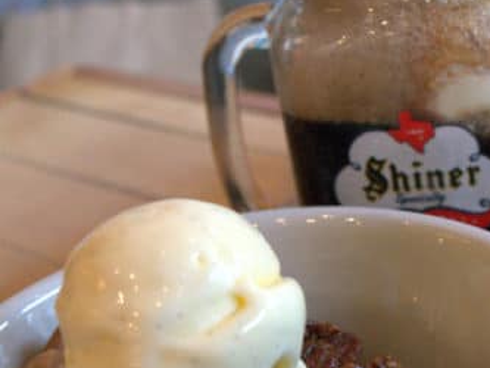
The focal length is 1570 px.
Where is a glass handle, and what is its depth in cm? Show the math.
Location: (228, 102)
Opposite edges: (233, 208), (236, 9)
Span in pixels = sqrt((236 - 233)**2 + (208 - 9)**2) = 199 px
True span ~ 6.4 cm
Distance = focal length * true span / span in pixels = 1570 * 6.4 / 199 = 50.5 cm
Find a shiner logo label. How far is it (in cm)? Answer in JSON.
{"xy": [421, 172], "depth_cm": 43.4}
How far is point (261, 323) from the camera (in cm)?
35.1
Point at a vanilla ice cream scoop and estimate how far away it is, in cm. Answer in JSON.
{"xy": [187, 364], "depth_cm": 34.4}
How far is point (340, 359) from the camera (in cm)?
39.7
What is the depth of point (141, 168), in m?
0.60
